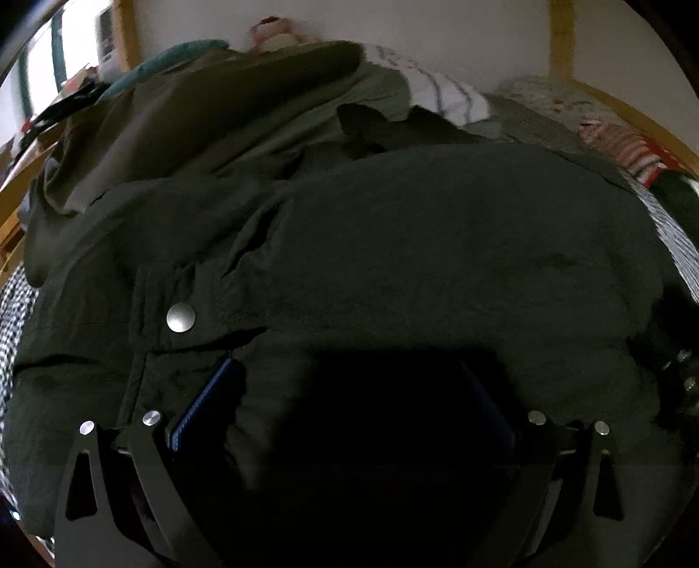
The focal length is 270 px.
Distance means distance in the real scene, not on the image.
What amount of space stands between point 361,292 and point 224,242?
0.095 metres

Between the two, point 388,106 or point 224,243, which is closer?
point 224,243

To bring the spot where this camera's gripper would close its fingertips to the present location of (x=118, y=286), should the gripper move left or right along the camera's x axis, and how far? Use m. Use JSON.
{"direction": "left", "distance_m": 0.156}

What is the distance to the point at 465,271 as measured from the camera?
11.1cm

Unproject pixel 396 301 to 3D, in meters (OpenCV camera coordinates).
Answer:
(0.021, 0.005, 0.115)

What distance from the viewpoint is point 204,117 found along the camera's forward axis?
0.695 ft

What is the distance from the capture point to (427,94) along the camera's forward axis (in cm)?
31.7

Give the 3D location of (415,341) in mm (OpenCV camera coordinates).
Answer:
(29, 22, 112)

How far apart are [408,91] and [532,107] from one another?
2.596ft

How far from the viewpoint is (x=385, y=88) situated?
0.297 meters

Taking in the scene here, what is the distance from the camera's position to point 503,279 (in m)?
0.110

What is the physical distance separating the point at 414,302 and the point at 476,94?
451 millimetres

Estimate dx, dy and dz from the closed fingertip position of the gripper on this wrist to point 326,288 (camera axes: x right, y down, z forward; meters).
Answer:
(-0.009, -0.035, -0.013)

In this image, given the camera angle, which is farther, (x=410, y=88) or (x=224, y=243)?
(x=410, y=88)

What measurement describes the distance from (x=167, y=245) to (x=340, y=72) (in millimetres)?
301

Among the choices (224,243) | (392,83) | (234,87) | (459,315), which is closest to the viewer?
(459,315)

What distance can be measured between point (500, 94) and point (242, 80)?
1126 mm

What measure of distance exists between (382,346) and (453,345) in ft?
0.103

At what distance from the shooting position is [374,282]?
0.379ft

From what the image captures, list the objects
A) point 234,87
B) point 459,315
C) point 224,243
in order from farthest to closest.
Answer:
point 234,87
point 224,243
point 459,315

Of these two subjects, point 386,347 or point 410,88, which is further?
point 410,88

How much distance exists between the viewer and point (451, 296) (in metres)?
0.111

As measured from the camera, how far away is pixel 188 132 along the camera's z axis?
8.25 inches

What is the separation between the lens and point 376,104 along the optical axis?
0.278 metres

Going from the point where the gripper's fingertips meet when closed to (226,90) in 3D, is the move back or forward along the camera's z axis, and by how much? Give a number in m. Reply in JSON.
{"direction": "forward", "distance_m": 0.082}

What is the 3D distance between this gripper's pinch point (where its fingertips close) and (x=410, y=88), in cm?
40.4

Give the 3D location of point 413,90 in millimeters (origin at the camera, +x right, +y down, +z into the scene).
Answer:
(99, -304, 317)
